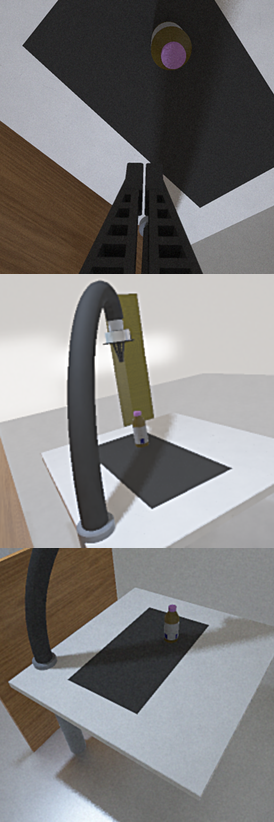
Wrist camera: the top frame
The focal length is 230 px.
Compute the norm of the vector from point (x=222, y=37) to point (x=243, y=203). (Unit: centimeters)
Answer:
Straight line: 43 centimeters.
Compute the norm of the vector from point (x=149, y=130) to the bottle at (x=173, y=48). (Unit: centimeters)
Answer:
Straight line: 24 centimeters.
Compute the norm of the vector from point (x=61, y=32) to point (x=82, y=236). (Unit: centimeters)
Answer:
Straight line: 53 centimeters.
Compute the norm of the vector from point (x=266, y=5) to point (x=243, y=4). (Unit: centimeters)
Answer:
Straight line: 4 centimeters.
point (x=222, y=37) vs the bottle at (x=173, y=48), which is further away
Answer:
Point (x=222, y=37) is farther.
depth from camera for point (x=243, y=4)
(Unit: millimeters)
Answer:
Roughly 360 millimeters.
